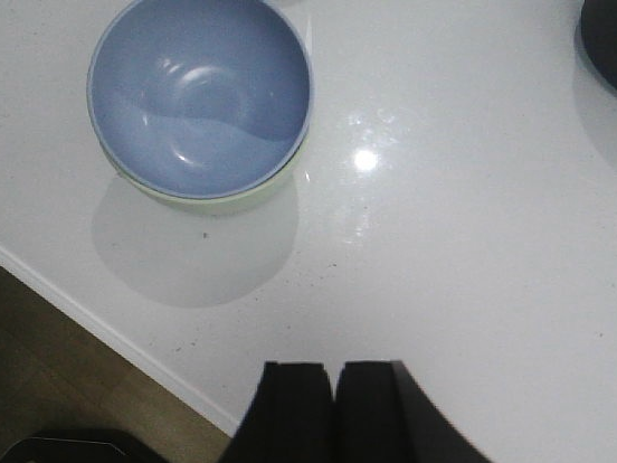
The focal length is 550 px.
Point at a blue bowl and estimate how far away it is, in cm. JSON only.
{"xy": [199, 86], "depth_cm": 39.3}
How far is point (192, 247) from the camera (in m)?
0.37
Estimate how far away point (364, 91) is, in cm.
43.4
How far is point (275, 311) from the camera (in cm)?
35.9
